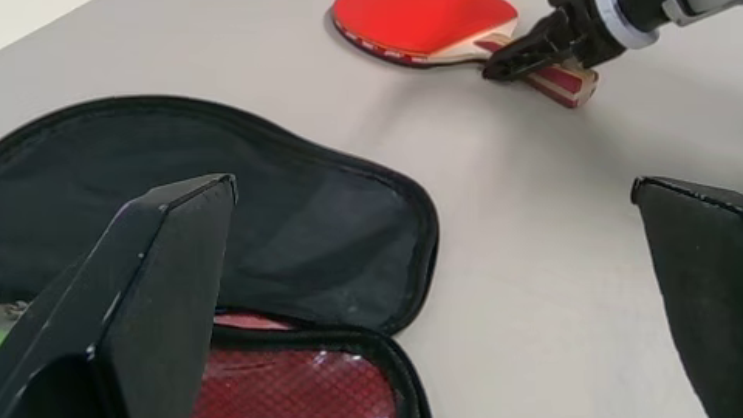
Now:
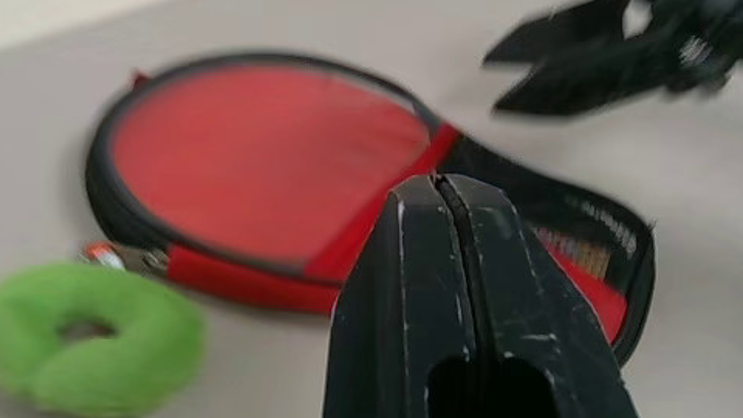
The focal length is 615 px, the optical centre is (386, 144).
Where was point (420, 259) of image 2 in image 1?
on the gripper
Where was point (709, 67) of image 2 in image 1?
moved
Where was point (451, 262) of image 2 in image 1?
on the gripper
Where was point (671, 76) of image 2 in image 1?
moved
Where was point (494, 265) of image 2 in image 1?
on the gripper
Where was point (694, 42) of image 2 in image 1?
moved
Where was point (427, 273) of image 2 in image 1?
on the gripper
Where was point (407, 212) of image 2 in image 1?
on the gripper
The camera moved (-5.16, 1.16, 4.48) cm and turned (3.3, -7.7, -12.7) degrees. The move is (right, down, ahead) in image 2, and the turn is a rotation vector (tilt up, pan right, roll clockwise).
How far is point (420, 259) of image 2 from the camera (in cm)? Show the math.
Match in image 1: it moves with the camera, so can't triangulate
Estimated depth ≈ 7.0 cm
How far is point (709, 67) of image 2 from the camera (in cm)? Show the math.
Match in image 1: it moved, so can't triangulate
Estimated depth ≈ 25.0 cm
